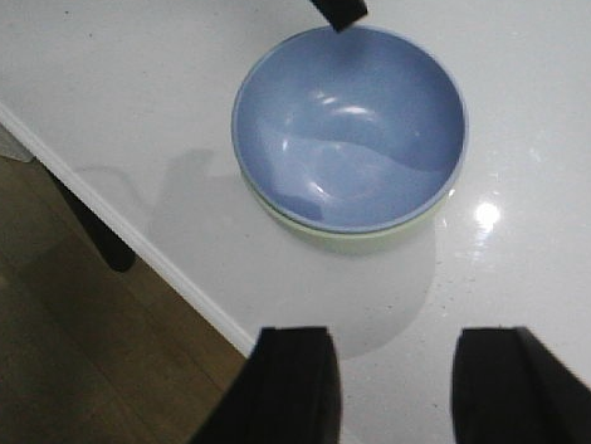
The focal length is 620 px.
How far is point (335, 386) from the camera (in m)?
0.11
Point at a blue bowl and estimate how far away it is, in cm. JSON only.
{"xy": [350, 121], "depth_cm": 41.0}
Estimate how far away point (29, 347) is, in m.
1.17
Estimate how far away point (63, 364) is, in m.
1.16
